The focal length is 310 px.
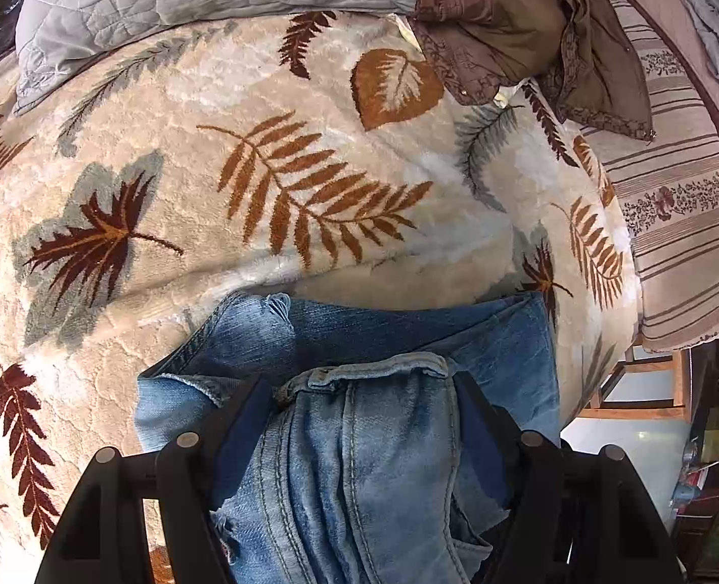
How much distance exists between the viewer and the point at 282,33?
0.242 m

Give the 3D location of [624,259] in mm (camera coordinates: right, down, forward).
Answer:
(415, -52, 355)

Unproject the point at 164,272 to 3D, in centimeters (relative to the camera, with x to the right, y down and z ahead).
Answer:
(-12.4, -1.2, 17.0)

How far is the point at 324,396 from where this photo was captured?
11.9 centimetres

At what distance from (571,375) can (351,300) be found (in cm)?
25.9

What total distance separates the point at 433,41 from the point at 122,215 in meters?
0.375

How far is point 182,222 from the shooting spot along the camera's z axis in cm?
18.2

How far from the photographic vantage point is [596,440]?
83.5cm

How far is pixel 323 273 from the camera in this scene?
8.10 inches

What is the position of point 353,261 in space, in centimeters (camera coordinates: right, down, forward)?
(-0.4, -2.0, 20.9)

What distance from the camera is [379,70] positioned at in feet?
0.912

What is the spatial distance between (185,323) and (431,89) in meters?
0.343

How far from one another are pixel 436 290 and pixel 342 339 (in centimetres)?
9.1

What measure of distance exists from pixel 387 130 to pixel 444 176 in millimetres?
68

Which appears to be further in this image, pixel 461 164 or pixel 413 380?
pixel 461 164

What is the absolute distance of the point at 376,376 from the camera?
120 millimetres

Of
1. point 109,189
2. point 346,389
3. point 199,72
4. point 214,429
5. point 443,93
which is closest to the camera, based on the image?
point 214,429

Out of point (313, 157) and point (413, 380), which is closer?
point (413, 380)

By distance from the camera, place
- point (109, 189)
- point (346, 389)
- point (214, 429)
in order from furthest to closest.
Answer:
point (109, 189) > point (346, 389) > point (214, 429)

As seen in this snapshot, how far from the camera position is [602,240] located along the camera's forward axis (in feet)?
1.086

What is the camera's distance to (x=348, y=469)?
0.100 metres

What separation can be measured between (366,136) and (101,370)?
0.271 m
